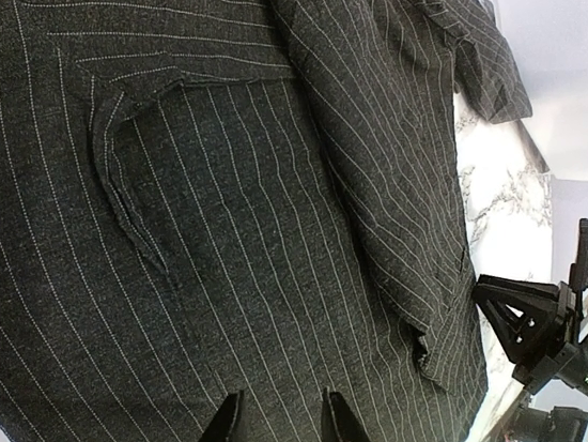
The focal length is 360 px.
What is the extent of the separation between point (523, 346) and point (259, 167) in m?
0.27

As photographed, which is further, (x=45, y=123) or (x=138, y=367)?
(x=138, y=367)

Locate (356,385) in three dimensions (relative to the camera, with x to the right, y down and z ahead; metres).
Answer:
(0.039, 0.102, 0.205)

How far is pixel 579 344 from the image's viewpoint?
22.9 cm

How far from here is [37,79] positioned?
0.313ft

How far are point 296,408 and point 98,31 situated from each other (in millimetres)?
199

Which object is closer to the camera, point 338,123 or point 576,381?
point 338,123

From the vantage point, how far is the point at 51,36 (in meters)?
0.10

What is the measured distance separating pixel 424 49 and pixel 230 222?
0.660 ft

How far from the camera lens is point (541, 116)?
1.174 ft

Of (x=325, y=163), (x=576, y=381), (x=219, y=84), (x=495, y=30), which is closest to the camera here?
(x=219, y=84)

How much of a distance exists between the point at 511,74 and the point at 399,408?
1.054ft

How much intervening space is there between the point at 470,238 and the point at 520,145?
23.0cm

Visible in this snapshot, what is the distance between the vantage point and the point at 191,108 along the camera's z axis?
0.463ft

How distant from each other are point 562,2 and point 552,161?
25.0 centimetres

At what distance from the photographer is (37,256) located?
99mm

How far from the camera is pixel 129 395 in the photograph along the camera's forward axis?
12.1 centimetres

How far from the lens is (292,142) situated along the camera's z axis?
0.18 meters

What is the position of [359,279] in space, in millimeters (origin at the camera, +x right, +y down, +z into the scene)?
(38, 34, 206)

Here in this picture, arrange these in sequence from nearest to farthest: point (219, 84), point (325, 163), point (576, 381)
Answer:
1. point (219, 84)
2. point (325, 163)
3. point (576, 381)

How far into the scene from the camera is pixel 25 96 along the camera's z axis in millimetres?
93

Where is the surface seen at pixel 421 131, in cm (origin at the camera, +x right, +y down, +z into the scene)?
(9.4, -6.5, 24.8)

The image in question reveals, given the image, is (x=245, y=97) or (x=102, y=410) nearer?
(x=102, y=410)
